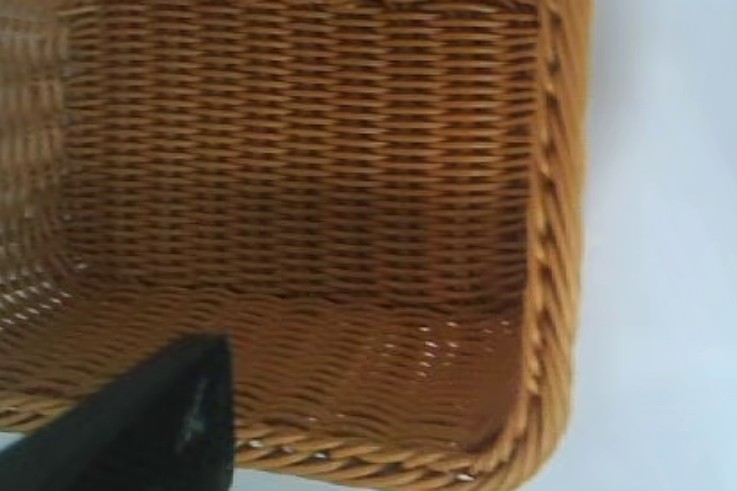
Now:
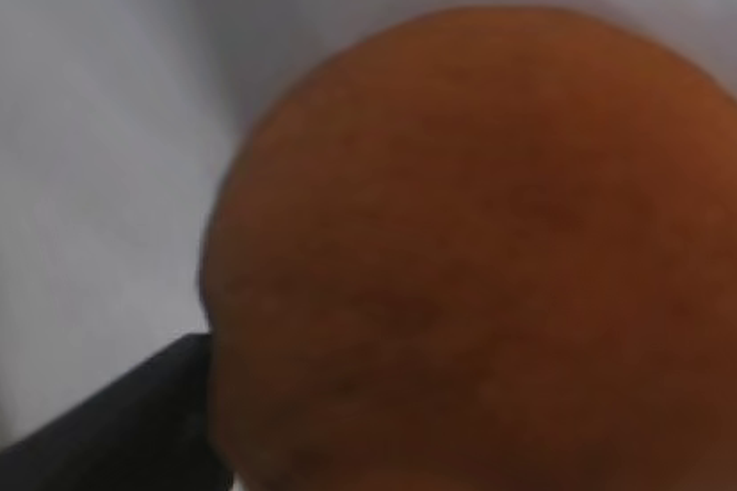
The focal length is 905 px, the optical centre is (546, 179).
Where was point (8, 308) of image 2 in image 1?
[628, 158]
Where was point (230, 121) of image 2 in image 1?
out of view
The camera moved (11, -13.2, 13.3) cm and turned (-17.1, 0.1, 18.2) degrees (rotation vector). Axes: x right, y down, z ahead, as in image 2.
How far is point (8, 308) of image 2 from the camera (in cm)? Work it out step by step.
Same point in image 1: (628, 158)
Lens distortion: small
Without the rotation = (628, 158) rotated by (17.1, -0.1, -18.2) degrees = (575, -144)
Shift in x = 575 − 8 = 567 px
Pixels from centre = 575 − 546 = 29 px
Depth = (focal length × move right − pixels from centre × move ahead) / shift = (905 × 11 − 29 × 13.3) / 567 = (9955 − 385.7) / 567 = 9569.3 / 567 = 16.9 cm
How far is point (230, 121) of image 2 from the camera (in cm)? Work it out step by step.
Same point in image 1: out of view, so can't triangulate
Estimated depth ≈ 14.7 cm
